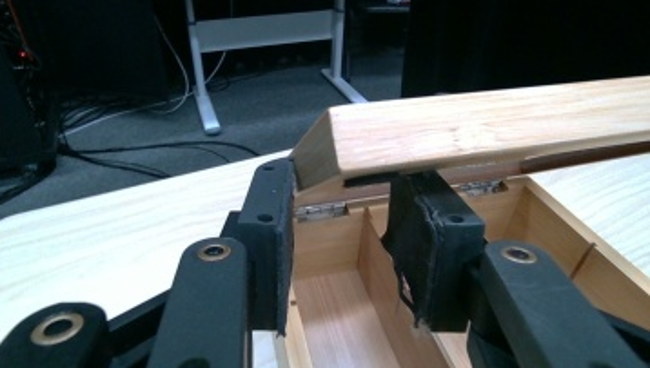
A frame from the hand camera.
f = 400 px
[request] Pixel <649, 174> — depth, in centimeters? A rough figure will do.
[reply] 49
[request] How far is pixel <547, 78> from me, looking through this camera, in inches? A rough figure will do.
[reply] 60
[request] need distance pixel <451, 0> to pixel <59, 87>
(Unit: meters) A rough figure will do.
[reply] 1.95
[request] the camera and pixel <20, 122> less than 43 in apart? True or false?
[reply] False.
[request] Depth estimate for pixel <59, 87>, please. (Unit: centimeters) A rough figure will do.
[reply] 195
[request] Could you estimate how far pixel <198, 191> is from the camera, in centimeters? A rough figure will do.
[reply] 43
